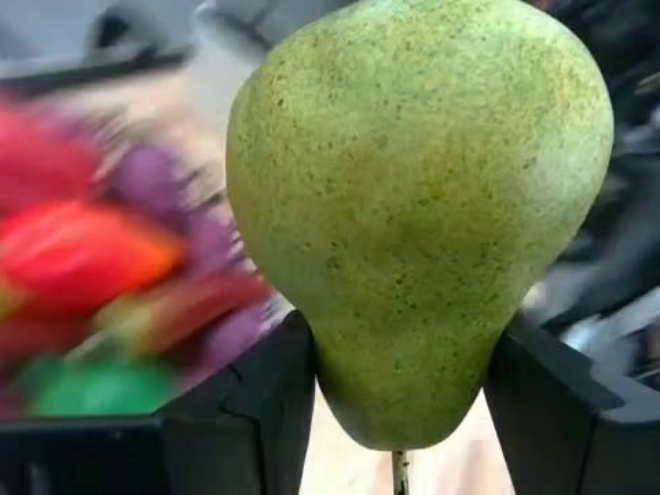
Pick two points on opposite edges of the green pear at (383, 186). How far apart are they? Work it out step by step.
Actual size ≈ 6.4 cm
Edge pixels: (237, 98), (535, 278)
Size in the image = √((535 − 237)² + (278 − 98)²) = 348 px
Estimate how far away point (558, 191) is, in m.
0.072
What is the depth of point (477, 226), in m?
0.073
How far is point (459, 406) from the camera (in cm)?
9.5
